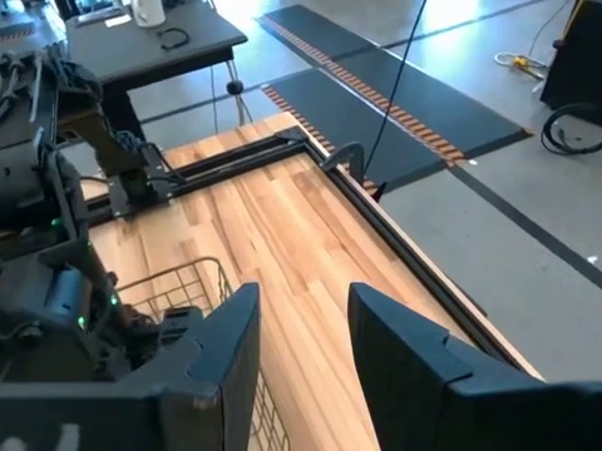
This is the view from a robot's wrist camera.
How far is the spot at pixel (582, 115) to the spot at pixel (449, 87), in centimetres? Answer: ~80cm
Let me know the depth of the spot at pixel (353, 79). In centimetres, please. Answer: ~303cm
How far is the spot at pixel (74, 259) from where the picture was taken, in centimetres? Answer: ~28cm
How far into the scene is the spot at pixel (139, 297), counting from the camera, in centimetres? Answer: ~66cm
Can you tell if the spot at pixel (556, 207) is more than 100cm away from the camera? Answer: Yes
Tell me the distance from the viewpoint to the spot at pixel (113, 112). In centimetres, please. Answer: ~103cm
